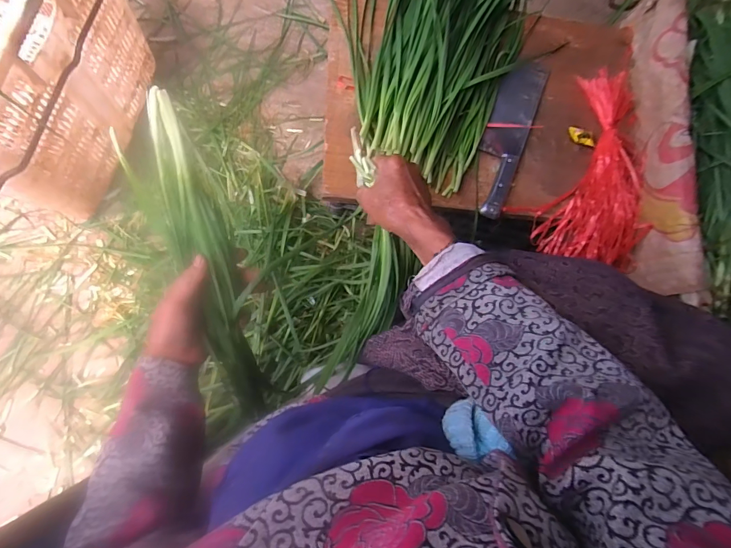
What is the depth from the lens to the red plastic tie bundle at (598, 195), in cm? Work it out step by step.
Edges: (601, 68), (601, 262)
True span across the view ≈ 32.1 cm
Span in pixels = 262 - 68 = 194 px
Focal length ≈ 380 px
Depth = focal length · true span / span in pixels = 380 · 32.1 / 194 = 62.9 cm
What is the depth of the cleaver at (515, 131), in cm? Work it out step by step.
Edges: (530, 63), (479, 213)
True span across the view ≈ 25.4 cm
Span in pixels = √((530 - 479)² + (213 - 63)²) = 158 px
Depth = focal length · true span / span in pixels = 380 · 25.4 / 158 = 61.1 cm
